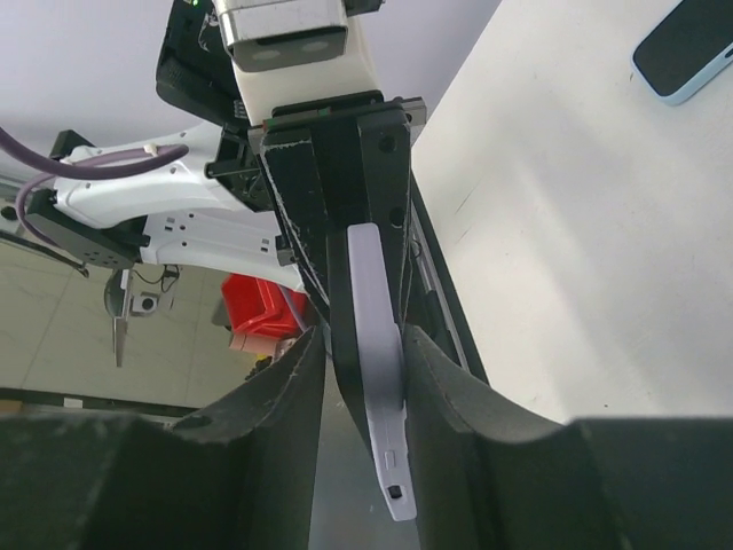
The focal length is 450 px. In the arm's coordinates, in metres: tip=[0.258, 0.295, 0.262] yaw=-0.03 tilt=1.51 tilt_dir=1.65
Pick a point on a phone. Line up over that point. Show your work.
Phone: pixel (688, 48)
Where the gripper would land: right of the image
Error right in the image ≈ 0.071 m, ignoring height (the point only appears left of the landing spot because of the viewpoint)
Error up in the image ≈ 0.248 m
Image right, in the arm's axes = (cos(yaw), sin(yaw)) = (cos(-0.03), sin(-0.03)) = (1.000, -0.030)
Image up, in the arm's axes = (-sin(yaw), cos(yaw)) = (0.030, 1.000)
Move = error right × image right + error up × image up = 0.071 × (1.000, -0.030) + 0.248 × (0.030, 1.000) = (0.078, 0.246) m
New position = tip + move = (0.258, 0.295) + (0.078, 0.246) = (0.336, 0.541) m
Length of the move = √(0.078² + 0.246²) = 0.258 m
Lined up already (within 0.02 m)? 0.258 ≥ 0.02, so no
